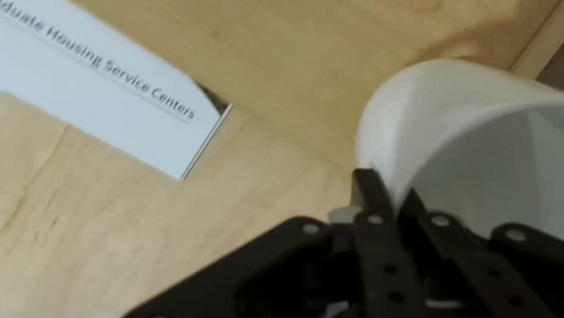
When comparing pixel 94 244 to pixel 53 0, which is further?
pixel 94 244

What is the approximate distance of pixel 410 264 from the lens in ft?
0.328

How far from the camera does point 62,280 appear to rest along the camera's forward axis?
29.9 cm

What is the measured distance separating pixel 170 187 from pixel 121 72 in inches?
3.00

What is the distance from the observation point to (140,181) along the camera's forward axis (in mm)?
288

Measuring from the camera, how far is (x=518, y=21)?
26.2 centimetres

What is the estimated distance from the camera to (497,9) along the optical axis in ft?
0.846

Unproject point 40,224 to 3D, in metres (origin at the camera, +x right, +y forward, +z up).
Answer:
(-0.145, 0.285, -0.039)

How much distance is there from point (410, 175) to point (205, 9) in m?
0.142

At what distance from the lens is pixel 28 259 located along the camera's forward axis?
291 mm

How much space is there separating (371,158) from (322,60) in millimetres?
88

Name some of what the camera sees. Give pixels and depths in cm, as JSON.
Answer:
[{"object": "mug", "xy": [435, 108], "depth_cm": 15.9}]

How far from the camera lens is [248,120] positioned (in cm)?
28.8

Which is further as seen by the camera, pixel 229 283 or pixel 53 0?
pixel 53 0

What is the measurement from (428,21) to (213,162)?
0.504 feet

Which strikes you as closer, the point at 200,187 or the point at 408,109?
the point at 408,109

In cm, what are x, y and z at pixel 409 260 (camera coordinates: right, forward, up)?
(2.8, 10.1, -2.2)

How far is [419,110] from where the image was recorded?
0.166 m
